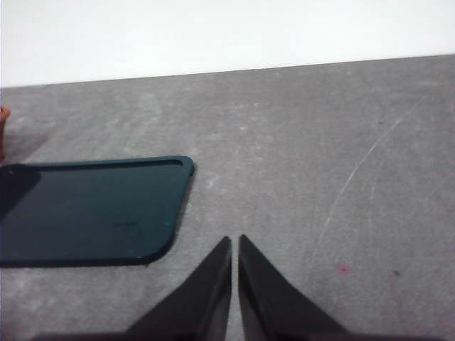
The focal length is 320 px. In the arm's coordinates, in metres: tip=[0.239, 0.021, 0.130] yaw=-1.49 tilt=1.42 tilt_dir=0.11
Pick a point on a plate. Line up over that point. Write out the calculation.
Plate: pixel (86, 209)
Going straight down, the gripper lands: below the image
Error right in the image ≈ -0.170 m
Error up in the image ≈ 0.176 m
Image right, in the arm's axes = (cos(yaw), sin(yaw)) = (cos(-1.49), sin(-1.49)) = (0.081, -0.997)
Image up, in the arm's axes = (-sin(yaw), cos(yaw)) = (0.997, 0.081)
Move = error right · image right + error up · image up = -0.170 · (0.081, -0.997) + 0.176 · (0.997, 0.081) = (0.162, 0.184) m
New position = tip + move = (0.239, 0.021) + (0.162, 0.184) = (0.401, 0.205) m
Length of the move = √(0.162² + 0.184²) = 0.245 m
Lined up already (within 0.02 m)? 0.245 ≥ 0.02, so no
